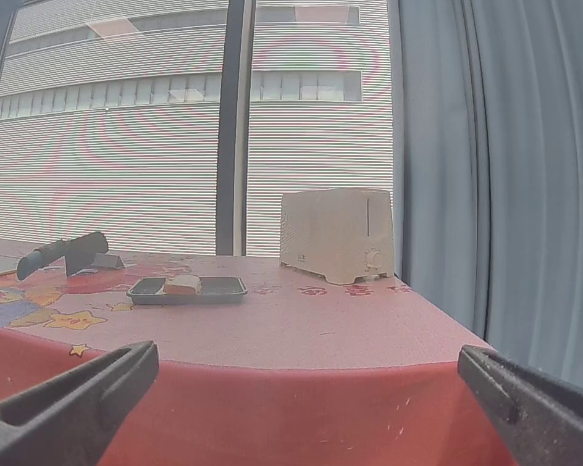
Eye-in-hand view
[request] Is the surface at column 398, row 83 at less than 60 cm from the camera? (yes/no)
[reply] No
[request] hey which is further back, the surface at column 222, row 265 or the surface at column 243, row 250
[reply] The surface at column 243, row 250
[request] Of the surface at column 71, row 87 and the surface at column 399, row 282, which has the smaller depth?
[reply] The surface at column 399, row 282
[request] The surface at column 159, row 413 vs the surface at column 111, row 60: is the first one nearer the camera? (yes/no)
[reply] Yes
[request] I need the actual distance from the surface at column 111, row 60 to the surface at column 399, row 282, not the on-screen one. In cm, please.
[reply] Roughly 146 cm
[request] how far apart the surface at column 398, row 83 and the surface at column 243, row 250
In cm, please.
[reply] Roughly 78 cm
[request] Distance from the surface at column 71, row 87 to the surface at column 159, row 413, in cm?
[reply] Roughly 157 cm
